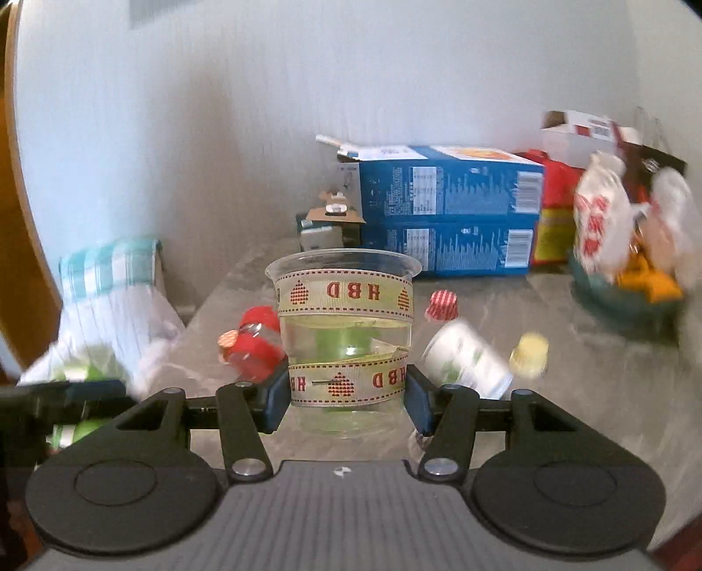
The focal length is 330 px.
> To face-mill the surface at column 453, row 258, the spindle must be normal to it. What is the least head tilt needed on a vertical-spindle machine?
90°.
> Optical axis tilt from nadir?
62°.
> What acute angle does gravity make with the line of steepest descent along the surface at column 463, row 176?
1°.
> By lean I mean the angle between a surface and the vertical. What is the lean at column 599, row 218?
28°.
